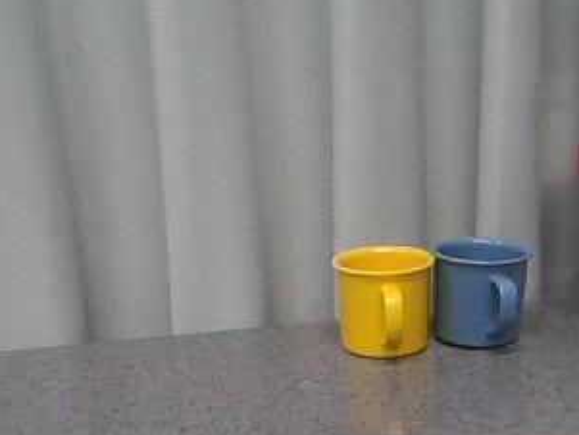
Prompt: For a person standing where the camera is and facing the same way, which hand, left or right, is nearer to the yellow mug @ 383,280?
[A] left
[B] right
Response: [B]

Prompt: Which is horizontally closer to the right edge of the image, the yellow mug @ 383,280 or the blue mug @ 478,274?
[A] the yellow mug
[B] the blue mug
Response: [B]

